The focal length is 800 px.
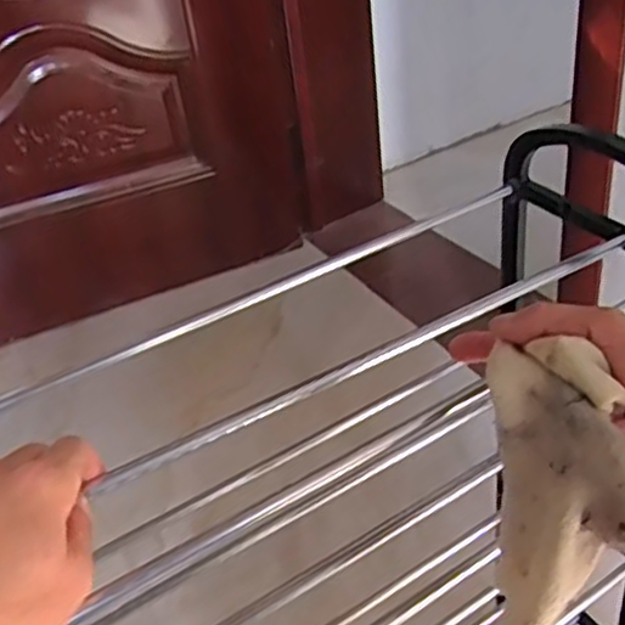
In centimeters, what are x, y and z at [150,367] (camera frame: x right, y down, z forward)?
(-30.1, 10.3, 151.2)

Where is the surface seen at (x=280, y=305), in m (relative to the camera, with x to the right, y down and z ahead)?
(-0.066, -0.014, 1.662)

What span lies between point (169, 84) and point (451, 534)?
1.021m

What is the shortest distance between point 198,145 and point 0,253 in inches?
17.99

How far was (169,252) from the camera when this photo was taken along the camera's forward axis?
1902 millimetres

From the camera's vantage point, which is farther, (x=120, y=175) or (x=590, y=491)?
(x=120, y=175)

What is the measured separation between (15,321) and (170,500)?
2.063 feet

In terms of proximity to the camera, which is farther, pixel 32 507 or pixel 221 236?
pixel 221 236

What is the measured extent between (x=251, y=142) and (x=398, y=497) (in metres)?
0.905

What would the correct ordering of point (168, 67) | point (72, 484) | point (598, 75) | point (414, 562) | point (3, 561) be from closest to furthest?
point (3, 561), point (72, 484), point (598, 75), point (414, 562), point (168, 67)

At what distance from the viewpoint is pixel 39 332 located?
5.796 ft

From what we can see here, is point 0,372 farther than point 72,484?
Yes

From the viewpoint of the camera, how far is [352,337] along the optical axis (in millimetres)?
1679

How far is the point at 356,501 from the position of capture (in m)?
1.254

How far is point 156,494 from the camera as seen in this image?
135.5 cm

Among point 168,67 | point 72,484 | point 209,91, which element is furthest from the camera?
point 209,91

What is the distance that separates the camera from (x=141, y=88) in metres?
1.561

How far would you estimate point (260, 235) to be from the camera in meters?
1.929

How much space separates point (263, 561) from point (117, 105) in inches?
35.46

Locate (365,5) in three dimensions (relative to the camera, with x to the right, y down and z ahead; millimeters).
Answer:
(117, -675, 1757)

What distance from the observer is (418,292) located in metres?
1.942

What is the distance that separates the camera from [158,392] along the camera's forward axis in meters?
1.506

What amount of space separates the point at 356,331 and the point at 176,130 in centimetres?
55.0
